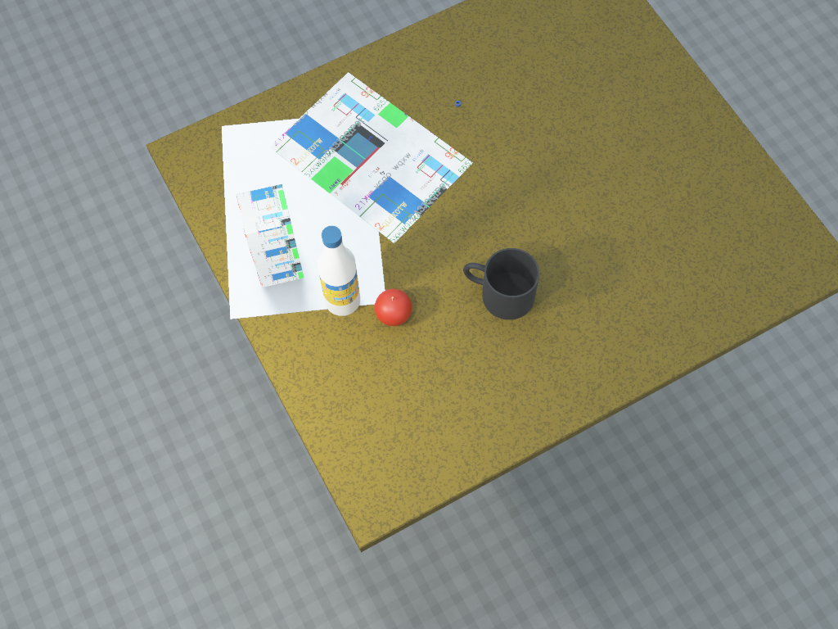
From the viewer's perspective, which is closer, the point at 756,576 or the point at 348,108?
the point at 348,108

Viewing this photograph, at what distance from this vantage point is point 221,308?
2.697m

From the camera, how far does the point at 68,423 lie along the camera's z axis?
8.481 feet

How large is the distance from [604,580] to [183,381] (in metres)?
1.038

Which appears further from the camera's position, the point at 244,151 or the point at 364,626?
the point at 364,626

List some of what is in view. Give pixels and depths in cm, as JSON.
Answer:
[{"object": "mug", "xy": [507, 281], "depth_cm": 191.8}, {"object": "bottle", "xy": [338, 273], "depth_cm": 176.5}]

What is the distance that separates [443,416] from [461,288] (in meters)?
0.227

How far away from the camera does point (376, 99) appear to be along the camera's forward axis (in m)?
2.073

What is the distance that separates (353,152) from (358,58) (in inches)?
8.01

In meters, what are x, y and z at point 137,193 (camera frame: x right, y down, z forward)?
(-0.696, -0.298, 2.826)

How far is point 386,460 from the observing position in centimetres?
179.8

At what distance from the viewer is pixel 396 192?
1.994m

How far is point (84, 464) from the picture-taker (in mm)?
2545

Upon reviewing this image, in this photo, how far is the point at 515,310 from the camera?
1862mm

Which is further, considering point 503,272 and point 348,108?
point 348,108

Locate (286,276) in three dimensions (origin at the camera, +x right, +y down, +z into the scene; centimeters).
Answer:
(-22.0, -6.3, 190.8)

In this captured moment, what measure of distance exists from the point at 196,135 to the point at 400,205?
0.394 metres

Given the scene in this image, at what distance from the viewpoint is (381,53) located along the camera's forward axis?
2115mm
